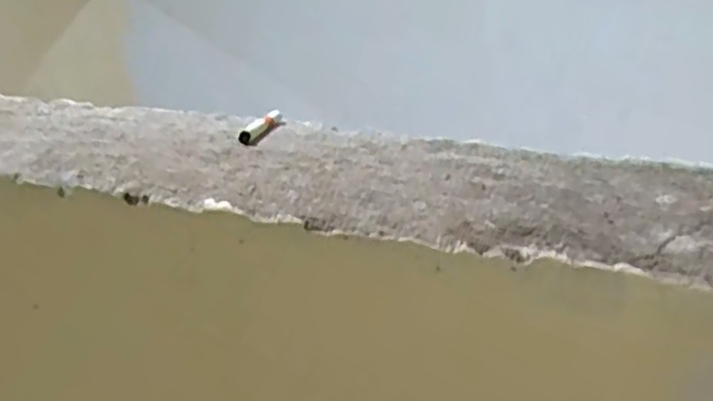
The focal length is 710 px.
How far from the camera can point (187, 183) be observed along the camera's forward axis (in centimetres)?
39.8

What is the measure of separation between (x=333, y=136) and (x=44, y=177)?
0.174m

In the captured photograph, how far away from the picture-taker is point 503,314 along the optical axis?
0.855 m

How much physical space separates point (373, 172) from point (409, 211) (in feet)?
0.148

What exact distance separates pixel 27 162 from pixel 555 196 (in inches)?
12.23

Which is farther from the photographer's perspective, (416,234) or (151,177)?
(151,177)

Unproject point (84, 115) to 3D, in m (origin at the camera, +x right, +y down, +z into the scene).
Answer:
(-0.195, -0.061, 0.511)

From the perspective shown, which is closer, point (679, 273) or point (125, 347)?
point (679, 273)

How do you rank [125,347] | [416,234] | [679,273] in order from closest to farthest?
[679,273]
[416,234]
[125,347]

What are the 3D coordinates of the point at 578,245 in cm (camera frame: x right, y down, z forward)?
(10.3, 2.1, 33.1)

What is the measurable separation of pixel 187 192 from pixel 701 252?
0.850 ft

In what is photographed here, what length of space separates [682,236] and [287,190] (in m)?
0.198

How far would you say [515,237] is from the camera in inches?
13.43

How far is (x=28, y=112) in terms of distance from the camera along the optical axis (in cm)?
51.7

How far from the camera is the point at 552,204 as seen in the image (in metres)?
0.363

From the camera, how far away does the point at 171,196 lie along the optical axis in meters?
0.389

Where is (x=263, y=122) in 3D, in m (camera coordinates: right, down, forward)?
(-0.060, -0.050, 0.461)

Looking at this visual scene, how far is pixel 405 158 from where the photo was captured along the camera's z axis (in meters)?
0.417

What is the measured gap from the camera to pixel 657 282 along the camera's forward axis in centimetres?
31.1

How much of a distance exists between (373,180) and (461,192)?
0.159 ft

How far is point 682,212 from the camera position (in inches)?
13.95

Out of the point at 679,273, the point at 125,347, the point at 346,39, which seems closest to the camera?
the point at 679,273

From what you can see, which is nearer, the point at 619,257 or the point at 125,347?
the point at 619,257
